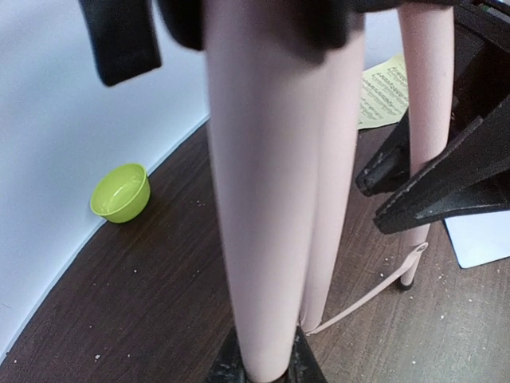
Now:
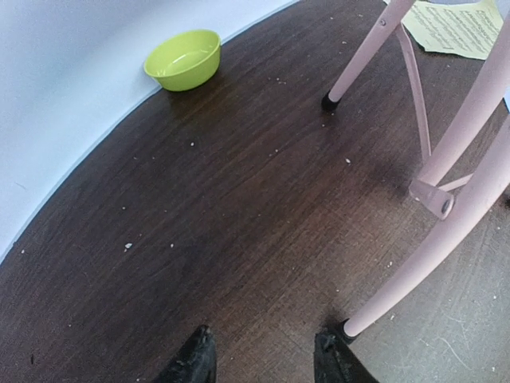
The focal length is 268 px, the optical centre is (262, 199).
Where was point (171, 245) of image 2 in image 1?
[128, 355]
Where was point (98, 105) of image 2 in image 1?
[60, 237]
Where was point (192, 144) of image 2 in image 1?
[135, 270]
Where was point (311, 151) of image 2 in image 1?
[226, 267]
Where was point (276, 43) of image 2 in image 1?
[198, 162]
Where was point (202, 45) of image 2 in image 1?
[134, 177]
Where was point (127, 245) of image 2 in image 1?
[97, 356]
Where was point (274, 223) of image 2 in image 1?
[200, 332]
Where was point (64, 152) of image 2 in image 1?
[39, 277]
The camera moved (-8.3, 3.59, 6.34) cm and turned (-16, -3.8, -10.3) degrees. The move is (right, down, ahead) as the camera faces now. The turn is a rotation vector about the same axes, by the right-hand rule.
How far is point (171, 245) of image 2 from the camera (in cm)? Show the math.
Match in image 1: (128, 355)
Lens distortion: too large to triangulate
Depth ≈ 25.8 cm
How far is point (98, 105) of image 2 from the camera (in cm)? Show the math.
Match in image 1: (60, 237)
Lens distortion: too large to triangulate
Depth ≈ 33.5 cm
